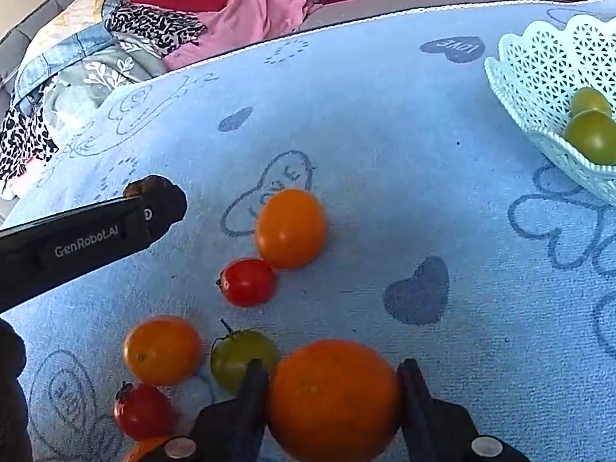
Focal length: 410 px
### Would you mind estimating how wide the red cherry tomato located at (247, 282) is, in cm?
3.0 cm

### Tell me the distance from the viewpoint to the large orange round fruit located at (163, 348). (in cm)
16.8 cm

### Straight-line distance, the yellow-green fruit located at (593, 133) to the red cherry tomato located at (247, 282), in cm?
19.4 cm

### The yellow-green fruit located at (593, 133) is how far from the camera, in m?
0.170 m

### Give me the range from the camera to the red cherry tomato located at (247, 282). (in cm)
19.8 cm

